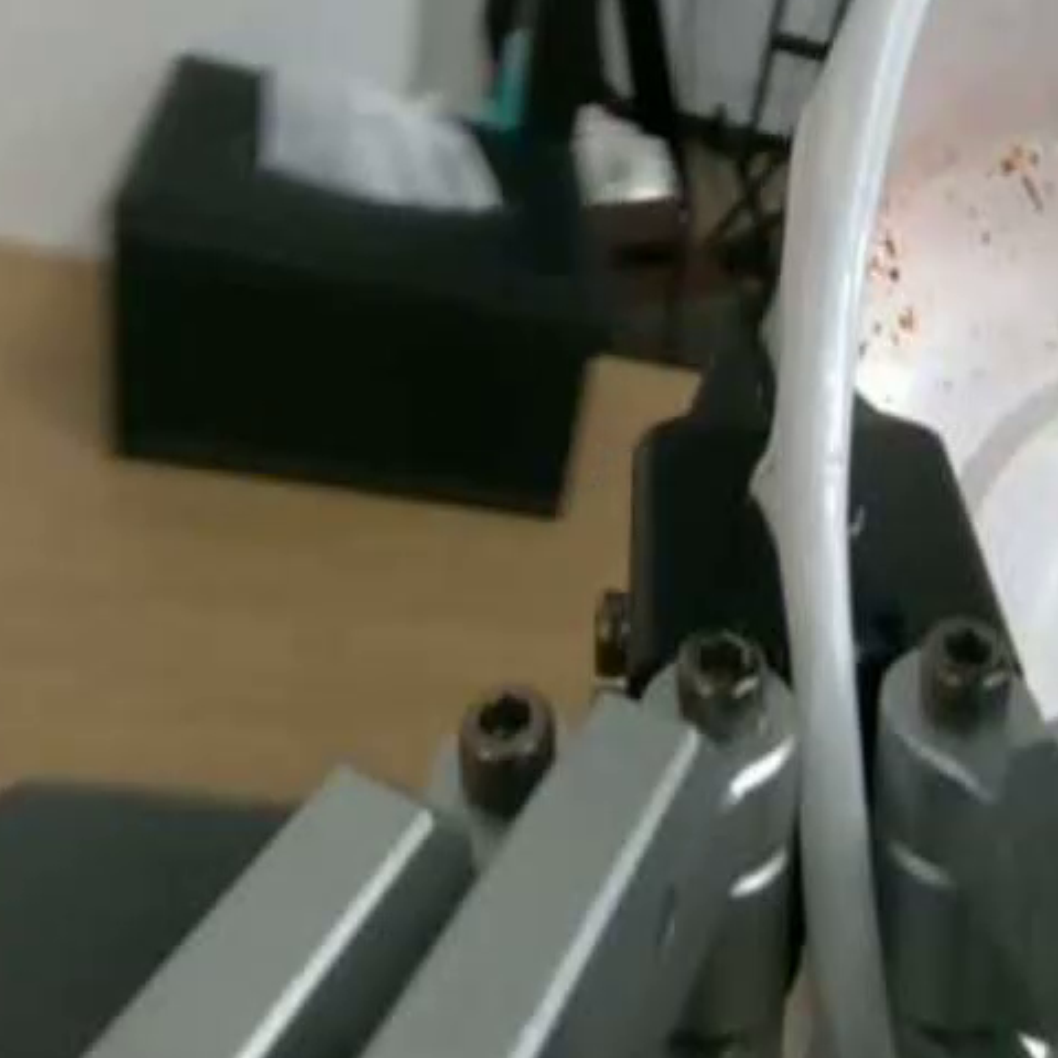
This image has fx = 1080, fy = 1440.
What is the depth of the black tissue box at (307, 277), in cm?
43.5
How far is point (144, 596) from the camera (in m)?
0.422
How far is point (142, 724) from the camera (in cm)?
38.3
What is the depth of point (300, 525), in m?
0.470
